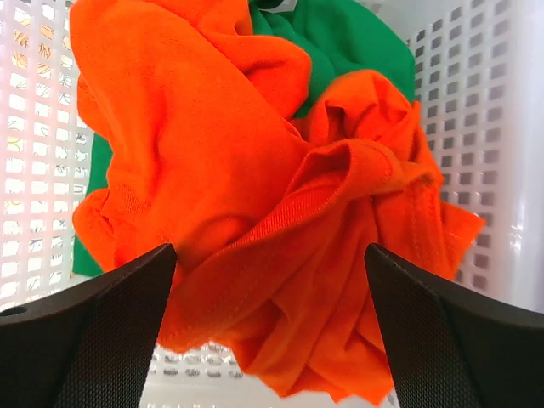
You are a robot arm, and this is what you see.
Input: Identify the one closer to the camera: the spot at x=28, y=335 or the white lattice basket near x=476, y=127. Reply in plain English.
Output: Of the spot at x=28, y=335 and the white lattice basket near x=476, y=127, the lower depth value goes to the spot at x=28, y=335.
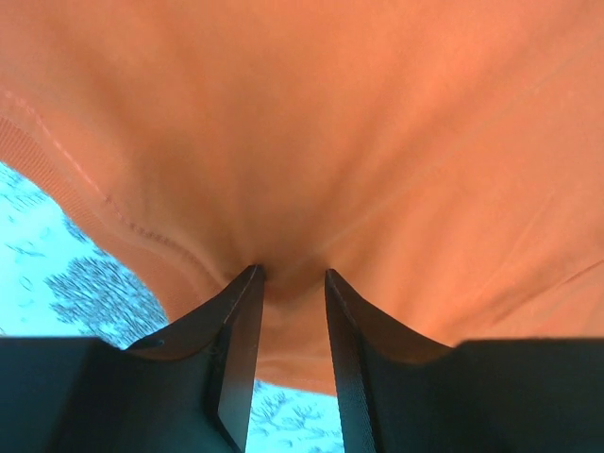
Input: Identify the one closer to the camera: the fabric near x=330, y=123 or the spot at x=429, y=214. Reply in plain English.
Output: Of the fabric near x=330, y=123 and the spot at x=429, y=214, the lower depth value goes to the fabric near x=330, y=123.
